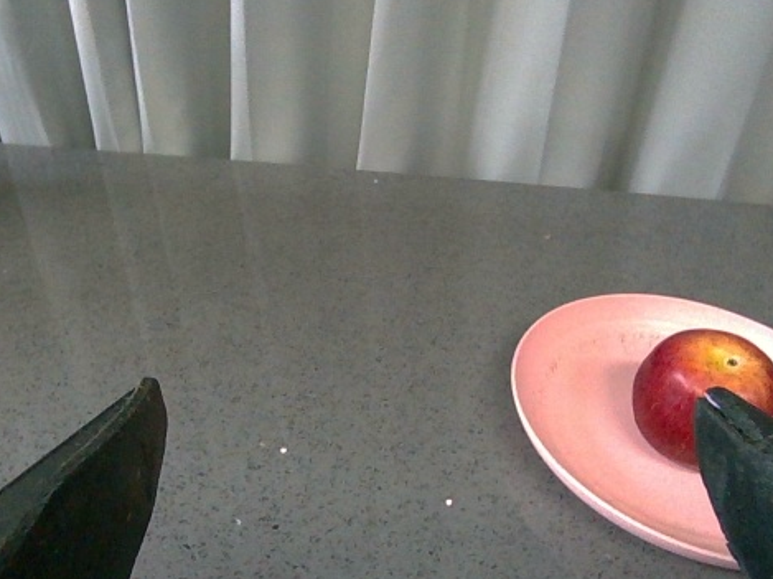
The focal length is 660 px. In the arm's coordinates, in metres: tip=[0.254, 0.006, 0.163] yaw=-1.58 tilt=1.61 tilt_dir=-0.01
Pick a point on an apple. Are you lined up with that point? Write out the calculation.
Apple: pixel (699, 358)
Spot straight below the gripper: below the picture
Offset right in the picture ~ 0.187 m
Offset up in the picture ~ 0.225 m
Picture right, in the arm's axes = (cos(yaw), sin(yaw)) = (cos(-1.58), sin(-1.58)) = (-0.009, -1.000)
Picture up, in the arm's axes = (-sin(yaw), cos(yaw)) = (1.000, -0.009)
Move = offset right * picture right + offset up * picture up = 0.187 * (-0.009, -1.000) + 0.225 * (1.000, -0.009) = (0.223, -0.189) m
Goal = tip + move = (0.254, 0.006) + (0.223, -0.189) = (0.477, -0.183) m
Length of the move = sqrt(0.223**2 + (-0.189)**2) = 0.292 m
Lined up (within 0.02 m)? 0.292 >= 0.02, so no
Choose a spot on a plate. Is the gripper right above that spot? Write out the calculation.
Plate: pixel (574, 365)
Spot straight below the gripper: below the picture
Offset right in the picture ~ 0.147 m
Offset up in the picture ~ 0.301 m
Picture right, in the arm's axes = (cos(yaw), sin(yaw)) = (cos(-1.58), sin(-1.58)) = (-0.009, -1.000)
Picture up, in the arm's axes = (-sin(yaw), cos(yaw)) = (1.000, -0.009)
Move = offset right * picture right + offset up * picture up = 0.147 * (-0.009, -1.000) + 0.301 * (1.000, -0.009) = (0.300, -0.150) m
Goal = tip + move = (0.254, 0.006) + (0.300, -0.150) = (0.554, -0.144) m
Length of the move = sqrt(0.300**2 + (-0.150)**2) = 0.335 m
Lined up (within 0.02 m)? 0.335 >= 0.02, so no
